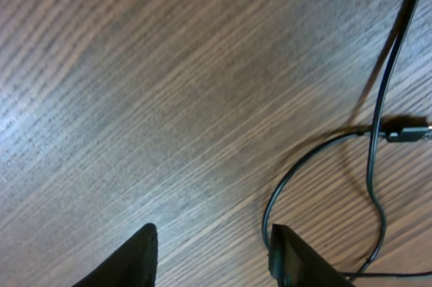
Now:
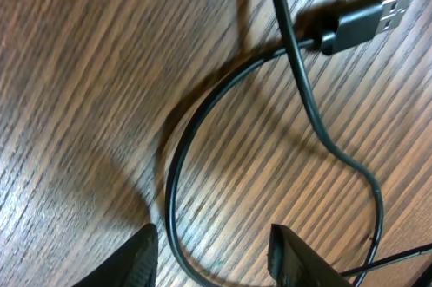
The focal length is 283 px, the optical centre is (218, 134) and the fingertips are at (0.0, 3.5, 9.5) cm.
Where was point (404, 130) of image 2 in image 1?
[415, 197]
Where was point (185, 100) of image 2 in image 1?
[308, 141]
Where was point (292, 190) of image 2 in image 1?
[333, 207]
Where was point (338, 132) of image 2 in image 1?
[377, 182]
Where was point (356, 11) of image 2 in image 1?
[413, 127]
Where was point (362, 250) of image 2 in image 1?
[358, 263]
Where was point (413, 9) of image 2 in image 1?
out of view
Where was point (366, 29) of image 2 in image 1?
[415, 137]
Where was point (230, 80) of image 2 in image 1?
[335, 138]
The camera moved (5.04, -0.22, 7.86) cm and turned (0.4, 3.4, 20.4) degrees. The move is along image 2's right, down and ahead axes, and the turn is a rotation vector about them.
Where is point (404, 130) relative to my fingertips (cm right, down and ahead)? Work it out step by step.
In image 1: (415, 197)
Lens distortion: small
Corrected for the turn = (415, 197) rotated by (-0.4, -3.4, -20.4) degrees = (401, 130)
Disparity in x = 401 - 404 = -3 px, too small to triangulate
Estimated depth ≈ 12.8 cm
Right of the camera = (x - centre x) * depth / focal length = (404 - 218) * 12.8 / 283 = 8.4 cm
Down from the camera = (y - centre y) * depth / focal length = (130 - 134) * 12.8 / 283 = -0.2 cm
Offset = (right, down, depth) - fingertips = (8.4, -0.2, 12.8) - (0.0, 3.5, 9.5) = (8.4, -3.7, 3.3) cm
If I closed now, would that point be between the fingertips? no
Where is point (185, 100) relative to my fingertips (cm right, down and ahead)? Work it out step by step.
In image 1: (308, 141)
Lens distortion: small
Corrected for the turn = (308, 141) rotated by (-0.4, -3.4, -20.4) degrees = (287, 114)
Disparity in x = 287 - 185 = 102 px
Pixels from centre = 287 - 218 = 69 px
Depth = (focal length * move right - pixels from centre * move ahead) / disparity = (283 * 5.04 - 69 * 7.86) / 102 = (1426.32 - 542.34) / 102 = 883.98 / 102 = 8.7 cm
Right of the camera = (x - centre x) * depth / focal length = (185 - 218) * 8.7 / 283 = -1.0 cm
Down from the camera = (y - centre y) * depth / focal length = (100 - 134) * 8.7 / 283 = -1.0 cm
Offset = (right, down, depth) - fingertips = (-1.0, -1.0, 8.7) - (0.0, 3.5, 9.5) = (-1.0, -4.5, -0.8) cm
If I closed now, would that point be between the fingertips? no
